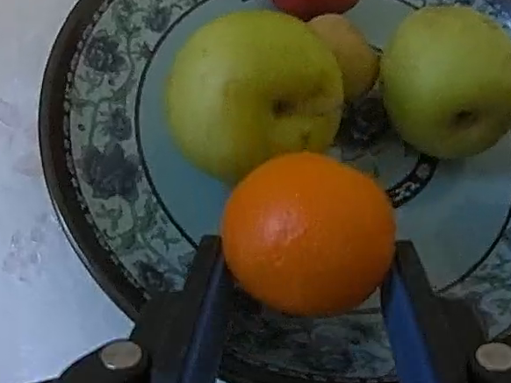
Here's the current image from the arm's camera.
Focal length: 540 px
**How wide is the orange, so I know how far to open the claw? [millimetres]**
36 millimetres

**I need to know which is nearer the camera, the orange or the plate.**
the orange

